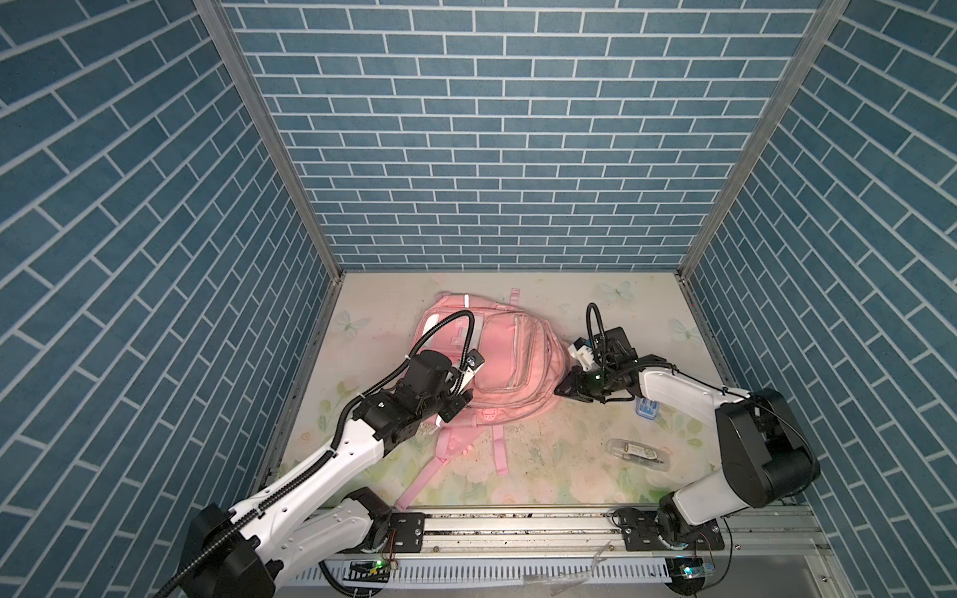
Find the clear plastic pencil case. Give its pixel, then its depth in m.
(655, 458), 0.837 m
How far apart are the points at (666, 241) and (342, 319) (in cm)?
104.9
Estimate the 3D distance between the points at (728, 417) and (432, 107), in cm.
84.8
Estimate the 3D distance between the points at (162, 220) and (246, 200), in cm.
23.1
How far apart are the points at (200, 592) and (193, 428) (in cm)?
37.4
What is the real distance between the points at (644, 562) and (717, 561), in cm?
13.6
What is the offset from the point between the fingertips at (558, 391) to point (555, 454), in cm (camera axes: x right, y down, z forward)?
-1.2, 13.9, -3.6
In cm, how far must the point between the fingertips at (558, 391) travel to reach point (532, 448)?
14.6
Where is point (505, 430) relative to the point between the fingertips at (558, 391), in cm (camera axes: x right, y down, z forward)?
-12.8, 9.4, -0.6
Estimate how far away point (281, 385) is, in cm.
96.9
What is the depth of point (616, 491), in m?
0.81
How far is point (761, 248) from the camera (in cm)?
92.3
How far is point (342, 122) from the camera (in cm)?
89.1
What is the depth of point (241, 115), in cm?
81.9
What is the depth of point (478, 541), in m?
0.74
